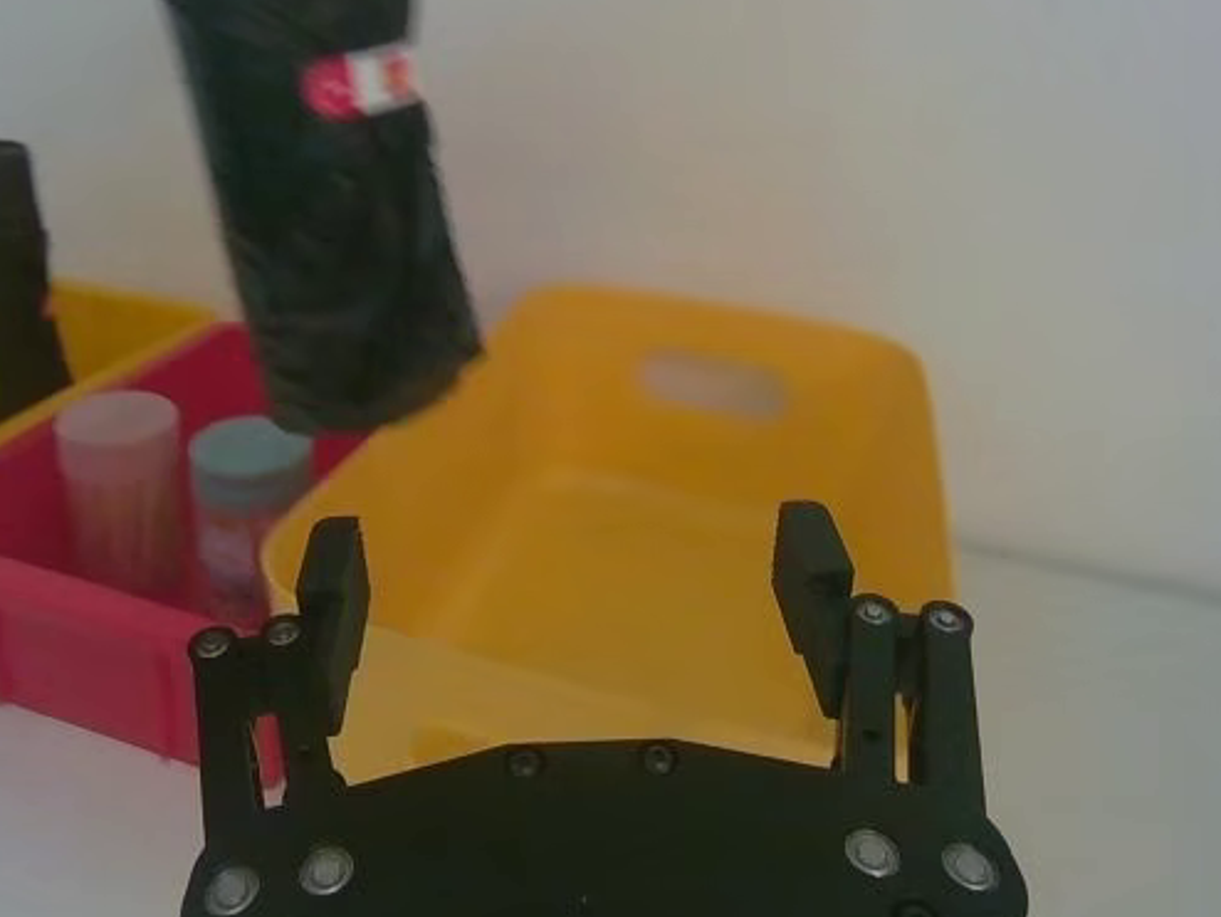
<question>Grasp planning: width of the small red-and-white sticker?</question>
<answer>1.1cm.</answer>
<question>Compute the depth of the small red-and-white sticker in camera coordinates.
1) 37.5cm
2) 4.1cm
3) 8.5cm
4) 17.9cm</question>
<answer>4)</answer>
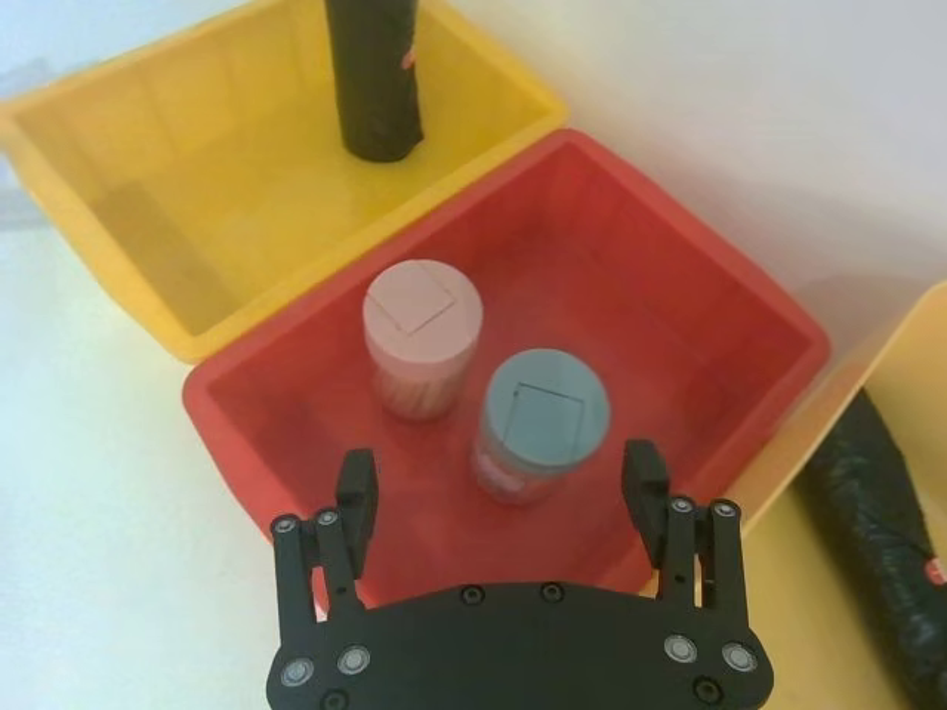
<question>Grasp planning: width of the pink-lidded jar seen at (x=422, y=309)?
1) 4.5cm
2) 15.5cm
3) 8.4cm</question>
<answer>1)</answer>
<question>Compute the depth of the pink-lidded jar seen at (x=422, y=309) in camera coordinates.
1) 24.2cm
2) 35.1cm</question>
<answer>1)</answer>
